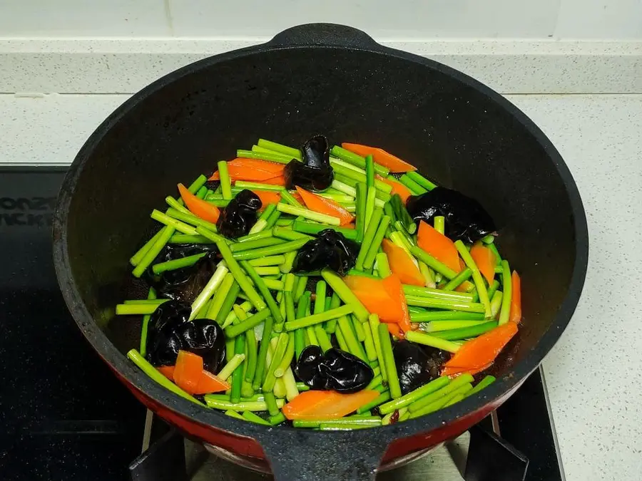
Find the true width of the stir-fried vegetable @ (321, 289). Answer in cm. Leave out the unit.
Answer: 25.6
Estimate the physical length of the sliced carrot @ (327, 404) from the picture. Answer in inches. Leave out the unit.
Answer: 2.2
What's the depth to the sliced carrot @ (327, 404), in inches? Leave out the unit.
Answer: 22.9
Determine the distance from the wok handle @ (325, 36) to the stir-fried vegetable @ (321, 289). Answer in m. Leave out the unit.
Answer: 0.167
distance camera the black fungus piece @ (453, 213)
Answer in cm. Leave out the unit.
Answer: 66.0
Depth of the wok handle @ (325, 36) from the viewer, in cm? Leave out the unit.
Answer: 65.5
